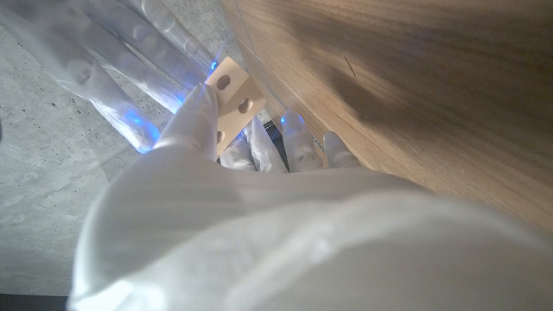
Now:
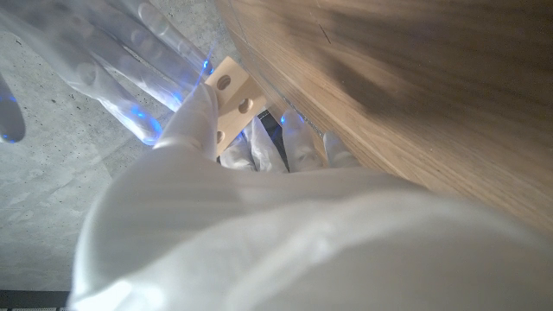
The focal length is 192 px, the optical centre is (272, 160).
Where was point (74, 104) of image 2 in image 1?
[75, 108]
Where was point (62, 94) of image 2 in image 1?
[63, 98]
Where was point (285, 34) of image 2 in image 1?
[301, 57]
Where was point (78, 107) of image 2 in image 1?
[78, 111]
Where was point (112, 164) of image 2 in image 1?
[111, 169]
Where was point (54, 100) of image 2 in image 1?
[53, 104]
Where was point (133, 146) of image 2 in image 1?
[133, 152]
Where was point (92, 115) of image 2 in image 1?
[92, 119]
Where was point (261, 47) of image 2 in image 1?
[271, 63]
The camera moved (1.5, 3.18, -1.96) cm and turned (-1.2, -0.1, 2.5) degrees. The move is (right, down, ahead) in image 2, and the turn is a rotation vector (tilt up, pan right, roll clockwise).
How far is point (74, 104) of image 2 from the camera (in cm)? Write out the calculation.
Same point in image 1: (75, 108)
Lens distortion: small
Without the rotation = (75, 108) rotated by (1.2, 0.1, -2.5) degrees = (72, 112)
Shift in y = 112 - 104 = 8 px, too small to triangulate
Estimated depth ≈ 62.7 cm
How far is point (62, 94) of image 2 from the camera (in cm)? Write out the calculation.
Same point in image 1: (63, 98)
Lens distortion: small
Without the rotation = (63, 98) rotated by (1.2, 0.1, -2.5) degrees = (60, 103)
Shift in y = 103 - 94 = 9 px, too small to triangulate
Estimated depth ≈ 59.9 cm
